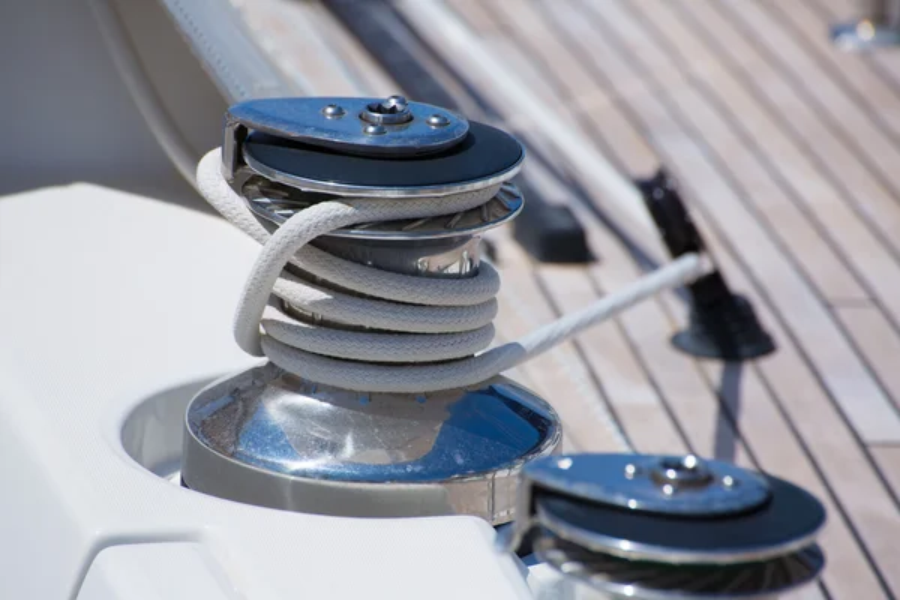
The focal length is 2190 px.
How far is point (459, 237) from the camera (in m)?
1.00
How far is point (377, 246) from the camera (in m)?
0.98
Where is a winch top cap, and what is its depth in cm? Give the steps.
Position in the image: (354, 123)
Opposite edges: (225, 117), (468, 129)
Size in pixels = √((468 - 225)² + (129 - 117)²) = 243 px
Actual size ≈ 11.0 cm
Distance from the camera = focal length · actual size / size in pixels = 2190 · 11.0 / 243 = 99.1 cm
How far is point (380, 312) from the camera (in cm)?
97.6
